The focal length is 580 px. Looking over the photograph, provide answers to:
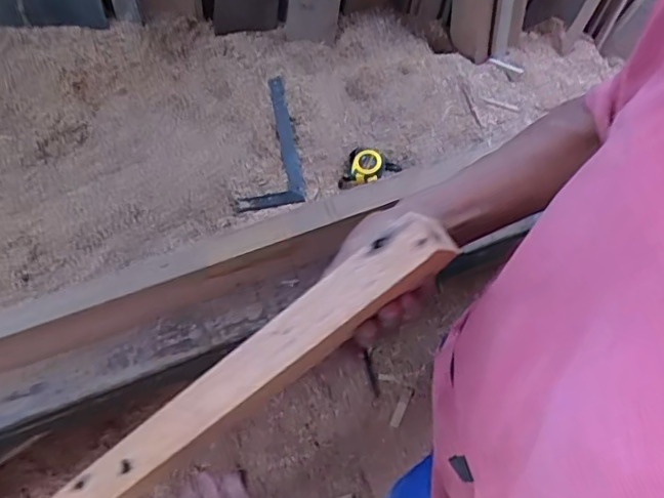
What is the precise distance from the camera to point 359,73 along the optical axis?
3.863 feet

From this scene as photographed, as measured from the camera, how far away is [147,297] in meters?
0.787

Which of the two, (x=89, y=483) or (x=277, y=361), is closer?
(x=277, y=361)

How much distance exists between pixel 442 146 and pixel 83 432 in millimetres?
1015

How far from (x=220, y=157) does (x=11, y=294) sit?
461 millimetres

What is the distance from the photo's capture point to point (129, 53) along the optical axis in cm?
117.4

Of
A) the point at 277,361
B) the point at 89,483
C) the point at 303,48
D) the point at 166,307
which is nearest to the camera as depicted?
the point at 277,361

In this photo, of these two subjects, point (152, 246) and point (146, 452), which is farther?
point (152, 246)

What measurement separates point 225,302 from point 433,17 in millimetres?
796

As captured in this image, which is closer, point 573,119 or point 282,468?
point 573,119

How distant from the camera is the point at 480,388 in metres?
0.447

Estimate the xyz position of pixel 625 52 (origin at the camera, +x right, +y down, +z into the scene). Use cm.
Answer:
(69.0, -46.1, 135.3)

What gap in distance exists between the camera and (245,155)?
1.119 m

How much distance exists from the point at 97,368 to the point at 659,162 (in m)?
0.768

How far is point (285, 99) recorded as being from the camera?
3.814 feet

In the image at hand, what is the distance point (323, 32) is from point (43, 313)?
810 mm

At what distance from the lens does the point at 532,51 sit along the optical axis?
1.341 meters

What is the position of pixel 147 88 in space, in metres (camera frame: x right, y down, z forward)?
(-0.375, -0.325, 1.166)

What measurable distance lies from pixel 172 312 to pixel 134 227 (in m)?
0.316

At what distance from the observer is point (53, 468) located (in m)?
1.315

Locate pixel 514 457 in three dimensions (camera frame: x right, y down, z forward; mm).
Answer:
(117, 134, 369)

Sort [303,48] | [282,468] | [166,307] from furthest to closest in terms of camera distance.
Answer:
[282,468] > [303,48] > [166,307]

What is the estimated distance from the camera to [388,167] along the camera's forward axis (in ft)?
3.617
